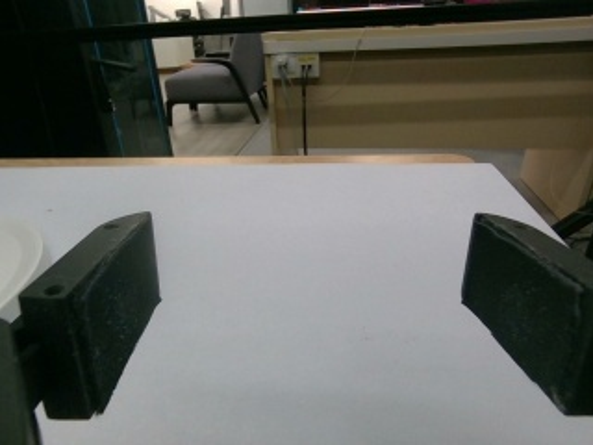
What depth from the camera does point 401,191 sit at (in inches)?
12.81

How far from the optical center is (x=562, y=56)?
131.5cm

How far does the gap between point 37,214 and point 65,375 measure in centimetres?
31.1

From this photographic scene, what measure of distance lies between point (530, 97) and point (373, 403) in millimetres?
1534

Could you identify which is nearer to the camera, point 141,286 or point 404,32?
point 141,286

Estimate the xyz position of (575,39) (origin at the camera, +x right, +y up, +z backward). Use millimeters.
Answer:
(872, 572, -1269)

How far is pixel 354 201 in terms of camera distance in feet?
1.029

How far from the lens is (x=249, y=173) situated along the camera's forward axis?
38.1cm

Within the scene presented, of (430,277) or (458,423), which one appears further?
(430,277)

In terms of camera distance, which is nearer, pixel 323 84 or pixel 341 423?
pixel 341 423

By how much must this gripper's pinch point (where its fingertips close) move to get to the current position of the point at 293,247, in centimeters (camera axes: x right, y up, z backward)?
(-0.8, -1.0, -14.7)

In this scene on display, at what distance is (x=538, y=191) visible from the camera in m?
1.847

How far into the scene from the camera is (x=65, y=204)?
336mm

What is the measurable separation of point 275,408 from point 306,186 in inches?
8.61

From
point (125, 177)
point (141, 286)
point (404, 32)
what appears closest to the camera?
point (141, 286)

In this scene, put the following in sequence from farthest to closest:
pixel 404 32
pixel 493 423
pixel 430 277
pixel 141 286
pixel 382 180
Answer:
pixel 404 32
pixel 382 180
pixel 430 277
pixel 493 423
pixel 141 286

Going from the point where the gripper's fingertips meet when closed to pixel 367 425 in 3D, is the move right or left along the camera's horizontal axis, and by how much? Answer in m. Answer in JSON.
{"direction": "right", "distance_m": 0.019}

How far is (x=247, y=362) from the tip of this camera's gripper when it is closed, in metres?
0.088

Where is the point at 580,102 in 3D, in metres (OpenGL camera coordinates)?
(0.963, 0.405, -1.374)

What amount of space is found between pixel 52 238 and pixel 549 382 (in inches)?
12.05

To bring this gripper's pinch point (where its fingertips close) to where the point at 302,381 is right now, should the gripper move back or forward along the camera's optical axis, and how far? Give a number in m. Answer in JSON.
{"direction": "forward", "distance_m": 0.052}

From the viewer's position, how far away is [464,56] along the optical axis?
134.3 centimetres

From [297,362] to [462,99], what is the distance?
1450mm

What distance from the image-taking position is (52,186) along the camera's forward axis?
14.77 inches

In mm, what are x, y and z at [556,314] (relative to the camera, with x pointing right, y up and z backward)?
(47, -17, -73)

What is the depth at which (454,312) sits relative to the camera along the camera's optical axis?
197 mm

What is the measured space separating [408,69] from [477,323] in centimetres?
135.5
